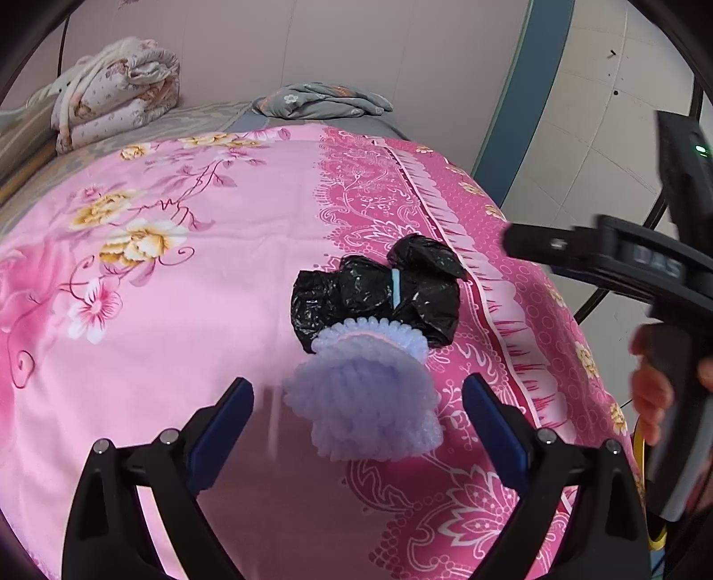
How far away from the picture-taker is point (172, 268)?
181mm

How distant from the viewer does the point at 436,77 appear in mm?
1050

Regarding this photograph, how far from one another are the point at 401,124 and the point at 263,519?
1.641 m

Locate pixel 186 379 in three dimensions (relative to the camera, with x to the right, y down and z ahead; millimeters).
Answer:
(-99, 44, 134)

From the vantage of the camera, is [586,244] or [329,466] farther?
[329,466]

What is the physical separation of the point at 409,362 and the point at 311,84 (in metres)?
1.061

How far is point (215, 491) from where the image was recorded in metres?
0.098

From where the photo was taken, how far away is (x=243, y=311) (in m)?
0.171

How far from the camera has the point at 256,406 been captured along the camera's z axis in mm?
136

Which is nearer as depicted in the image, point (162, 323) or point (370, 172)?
point (162, 323)

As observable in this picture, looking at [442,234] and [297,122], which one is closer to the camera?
[442,234]

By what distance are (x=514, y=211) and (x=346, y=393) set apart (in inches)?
55.64

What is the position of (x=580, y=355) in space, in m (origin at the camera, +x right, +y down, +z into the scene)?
(0.236, 0.055, 0.212)

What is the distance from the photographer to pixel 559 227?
2.879 ft

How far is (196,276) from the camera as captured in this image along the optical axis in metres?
0.181

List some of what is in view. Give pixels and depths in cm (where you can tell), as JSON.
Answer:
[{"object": "pale lilac foam fruit net", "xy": [365, 401]}, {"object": "grey pillow", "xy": [321, 99], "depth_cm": 78.4}, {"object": "folded floral quilt", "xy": [115, 94]}, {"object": "crumpled black plastic bag", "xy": [379, 293], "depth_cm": 16.9}, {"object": "pink floral bedspread", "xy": [178, 312], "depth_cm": 15.9}]

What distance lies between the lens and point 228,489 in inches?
3.98

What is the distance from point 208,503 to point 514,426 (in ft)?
0.452
